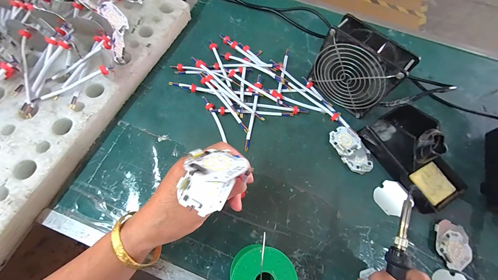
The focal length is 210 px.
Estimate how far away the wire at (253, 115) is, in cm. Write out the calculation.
Edge pixels: (260, 74), (247, 151)
Real size: about 13.3 cm
Size in the image = sqrt((260 - 247)^2 + (151 - 74)^2) = 78 px
Distance = focal length * real size / size in the image = 210 * 13.3 / 78 = 35.8 cm
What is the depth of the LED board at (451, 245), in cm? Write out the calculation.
Edge pixels: (439, 221), (465, 267)
Real size: about 7.3 cm
Size in the image = sqrt((465 - 439)^2 + (267 - 221)^2) = 53 px
Distance = focal length * real size / size in the image = 210 * 7.3 / 53 = 28.9 cm
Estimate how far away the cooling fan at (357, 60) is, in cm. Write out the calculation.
Edge pixels: (326, 35), (400, 83)
Real size: about 13.9 cm
Size in the image = sqrt((400 - 326)^2 + (83 - 35)^2) = 88 px
Distance = focal length * real size / size in the image = 210 * 13.9 / 88 = 33.2 cm
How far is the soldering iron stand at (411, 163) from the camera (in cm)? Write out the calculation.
Edge pixels: (384, 113), (454, 199)
Real size: about 16.3 cm
Size in the image = sqrt((454 - 384)^2 + (199 - 113)^2) = 111 px
Distance = focal length * real size / size in the image = 210 * 16.3 / 111 = 30.8 cm
